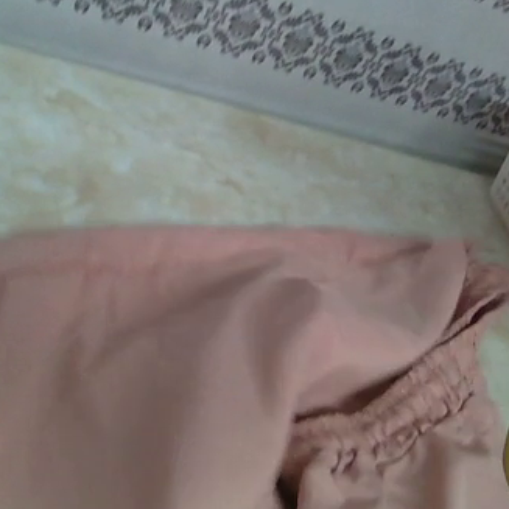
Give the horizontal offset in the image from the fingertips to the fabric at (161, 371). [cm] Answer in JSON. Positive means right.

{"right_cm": -2.2}

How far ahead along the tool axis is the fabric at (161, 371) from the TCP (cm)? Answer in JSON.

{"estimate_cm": 19.5}

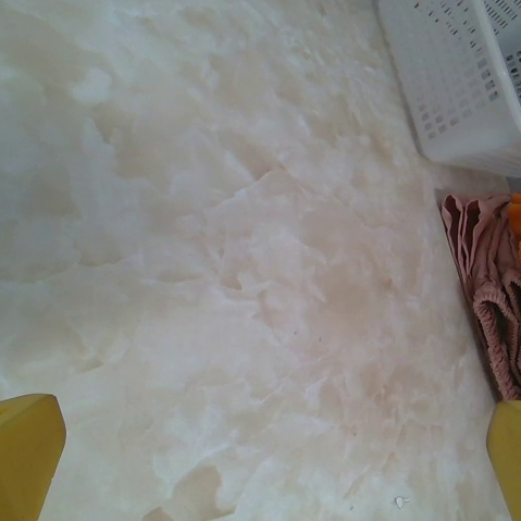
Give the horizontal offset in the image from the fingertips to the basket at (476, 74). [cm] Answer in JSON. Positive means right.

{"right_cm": 17.4}

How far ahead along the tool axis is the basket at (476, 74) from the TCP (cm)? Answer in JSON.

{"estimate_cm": 33.3}

